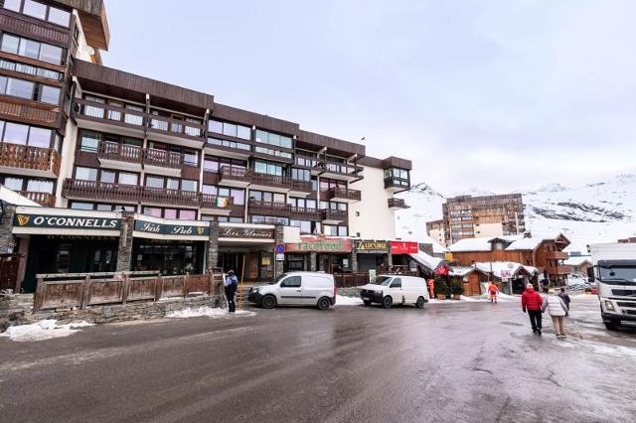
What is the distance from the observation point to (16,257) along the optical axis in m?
11.8

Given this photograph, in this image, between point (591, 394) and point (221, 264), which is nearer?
point (591, 394)

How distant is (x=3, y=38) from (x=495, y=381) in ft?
99.5

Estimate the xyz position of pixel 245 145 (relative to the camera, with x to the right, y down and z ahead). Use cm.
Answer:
(-692, -635, 2905)

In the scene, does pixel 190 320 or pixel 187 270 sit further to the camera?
pixel 187 270

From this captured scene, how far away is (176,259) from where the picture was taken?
23156 millimetres

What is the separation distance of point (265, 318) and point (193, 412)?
28.5ft

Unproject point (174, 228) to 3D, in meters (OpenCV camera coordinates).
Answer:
(-9.69, 1.17, 20.41)

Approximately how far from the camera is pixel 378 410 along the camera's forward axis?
4617 mm

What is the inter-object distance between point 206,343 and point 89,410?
13.8 ft

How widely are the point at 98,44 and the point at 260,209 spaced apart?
19028mm

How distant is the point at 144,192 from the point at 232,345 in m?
19.3

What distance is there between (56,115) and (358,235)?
2802 centimetres

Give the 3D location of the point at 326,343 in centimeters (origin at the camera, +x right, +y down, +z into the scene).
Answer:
(25, 387, 889)

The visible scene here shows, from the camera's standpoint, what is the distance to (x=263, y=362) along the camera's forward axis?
6809 millimetres

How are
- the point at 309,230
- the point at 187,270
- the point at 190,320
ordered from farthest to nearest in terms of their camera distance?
the point at 309,230
the point at 187,270
the point at 190,320

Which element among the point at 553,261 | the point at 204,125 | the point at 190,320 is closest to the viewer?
the point at 190,320

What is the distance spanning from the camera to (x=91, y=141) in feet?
75.2

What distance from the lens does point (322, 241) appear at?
86.3ft

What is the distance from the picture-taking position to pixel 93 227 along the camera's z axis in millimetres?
17203

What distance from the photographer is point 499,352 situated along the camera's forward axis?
838 centimetres

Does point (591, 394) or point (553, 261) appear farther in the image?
point (553, 261)

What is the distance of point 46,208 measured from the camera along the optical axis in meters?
16.1
